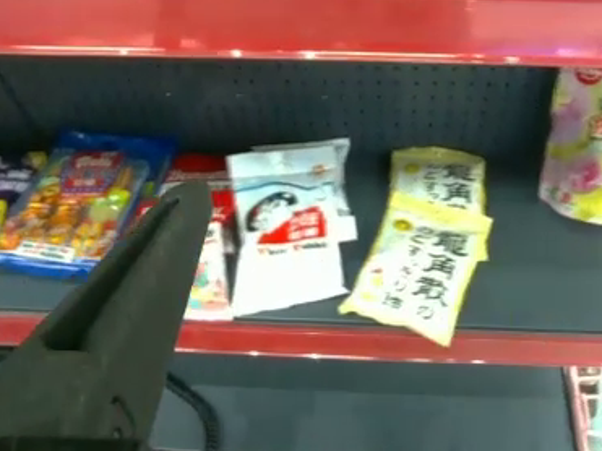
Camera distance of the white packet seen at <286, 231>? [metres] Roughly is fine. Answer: 0.68
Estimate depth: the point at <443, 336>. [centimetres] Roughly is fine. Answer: 59
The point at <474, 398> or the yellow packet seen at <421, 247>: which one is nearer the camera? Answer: yellow packet seen at <421, 247>
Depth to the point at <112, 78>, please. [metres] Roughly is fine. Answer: 0.77
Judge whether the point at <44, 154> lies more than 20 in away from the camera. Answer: Yes
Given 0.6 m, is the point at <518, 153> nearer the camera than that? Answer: No
